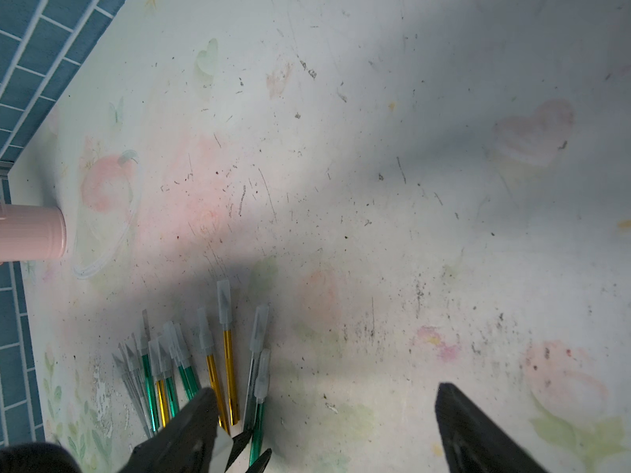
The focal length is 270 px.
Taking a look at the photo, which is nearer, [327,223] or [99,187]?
[327,223]

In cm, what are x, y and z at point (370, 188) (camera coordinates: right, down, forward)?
(4.2, -3.4, 20.3)

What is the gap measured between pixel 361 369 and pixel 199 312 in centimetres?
19.3

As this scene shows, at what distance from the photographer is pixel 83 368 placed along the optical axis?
18.64 inches

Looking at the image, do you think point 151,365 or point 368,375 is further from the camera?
point 151,365

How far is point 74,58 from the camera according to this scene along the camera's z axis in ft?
1.519

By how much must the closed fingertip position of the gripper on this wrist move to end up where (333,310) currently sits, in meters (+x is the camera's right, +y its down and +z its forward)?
(0.013, 0.004, 0.127)

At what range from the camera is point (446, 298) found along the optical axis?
0.583ft

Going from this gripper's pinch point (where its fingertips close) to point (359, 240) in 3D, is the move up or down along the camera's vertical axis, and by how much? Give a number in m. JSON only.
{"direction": "up", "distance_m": 0.050}

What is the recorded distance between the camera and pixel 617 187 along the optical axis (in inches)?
5.37

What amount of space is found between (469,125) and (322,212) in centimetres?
11.6

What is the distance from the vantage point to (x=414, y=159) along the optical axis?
0.613ft

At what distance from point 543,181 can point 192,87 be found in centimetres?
33.2

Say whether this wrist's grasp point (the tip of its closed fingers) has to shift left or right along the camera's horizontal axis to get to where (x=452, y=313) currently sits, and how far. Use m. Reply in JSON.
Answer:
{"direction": "right", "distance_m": 0.090}

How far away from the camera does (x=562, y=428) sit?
0.148m

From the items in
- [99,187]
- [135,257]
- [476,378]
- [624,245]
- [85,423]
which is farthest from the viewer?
[85,423]

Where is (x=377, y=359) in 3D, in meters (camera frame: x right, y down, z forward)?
(0.048, 0.089, 0.203)

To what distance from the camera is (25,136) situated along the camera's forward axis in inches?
23.73

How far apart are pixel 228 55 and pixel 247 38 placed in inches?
1.05

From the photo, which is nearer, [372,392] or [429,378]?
[429,378]

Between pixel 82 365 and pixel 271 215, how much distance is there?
49.5 centimetres

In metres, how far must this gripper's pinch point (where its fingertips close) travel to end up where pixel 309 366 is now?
0.150

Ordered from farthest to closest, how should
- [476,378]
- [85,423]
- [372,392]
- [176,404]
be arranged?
1. [85,423]
2. [176,404]
3. [372,392]
4. [476,378]

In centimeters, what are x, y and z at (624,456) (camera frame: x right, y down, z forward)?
(16.6, 11.0, 13.5)

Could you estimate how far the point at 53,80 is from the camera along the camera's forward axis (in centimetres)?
49.2

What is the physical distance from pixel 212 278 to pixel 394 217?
206 mm

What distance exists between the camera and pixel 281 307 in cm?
24.8
